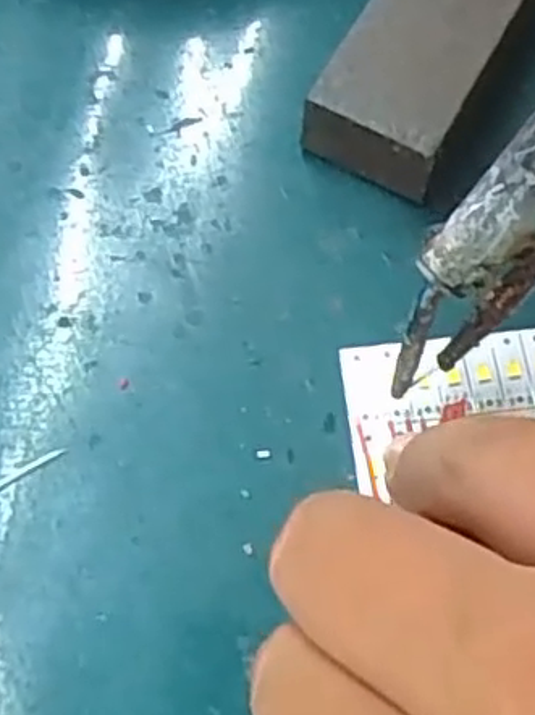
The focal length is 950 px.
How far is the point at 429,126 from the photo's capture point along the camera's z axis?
200mm

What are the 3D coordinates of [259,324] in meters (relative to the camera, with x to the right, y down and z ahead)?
(-0.002, -0.007, 0.207)

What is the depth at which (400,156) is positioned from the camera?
8.00 inches

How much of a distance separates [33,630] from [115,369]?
0.173 feet

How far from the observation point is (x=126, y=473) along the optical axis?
0.20 metres

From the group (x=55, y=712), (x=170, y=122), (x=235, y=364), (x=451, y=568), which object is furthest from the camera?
(x=170, y=122)

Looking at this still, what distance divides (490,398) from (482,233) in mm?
46

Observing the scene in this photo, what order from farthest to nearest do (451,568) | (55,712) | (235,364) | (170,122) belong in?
1. (170,122)
2. (235,364)
3. (55,712)
4. (451,568)

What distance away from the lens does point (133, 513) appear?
0.19m

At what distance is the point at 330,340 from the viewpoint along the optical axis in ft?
0.67

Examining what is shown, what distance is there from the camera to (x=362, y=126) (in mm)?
203

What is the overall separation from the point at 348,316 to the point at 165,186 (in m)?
0.05

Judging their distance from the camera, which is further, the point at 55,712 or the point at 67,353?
the point at 67,353

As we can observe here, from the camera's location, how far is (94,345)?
0.20 m

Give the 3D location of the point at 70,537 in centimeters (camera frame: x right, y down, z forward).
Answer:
(-3.8, 3.5, 19.1)

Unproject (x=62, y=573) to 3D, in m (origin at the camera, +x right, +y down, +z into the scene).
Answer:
(-0.039, 0.041, 0.188)

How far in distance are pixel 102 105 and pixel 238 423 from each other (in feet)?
0.28

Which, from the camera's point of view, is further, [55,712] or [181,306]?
[181,306]

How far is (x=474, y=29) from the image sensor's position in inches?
8.30

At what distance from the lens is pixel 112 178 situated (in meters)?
0.22

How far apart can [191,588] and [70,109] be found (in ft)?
0.38

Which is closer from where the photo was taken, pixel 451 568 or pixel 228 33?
pixel 451 568
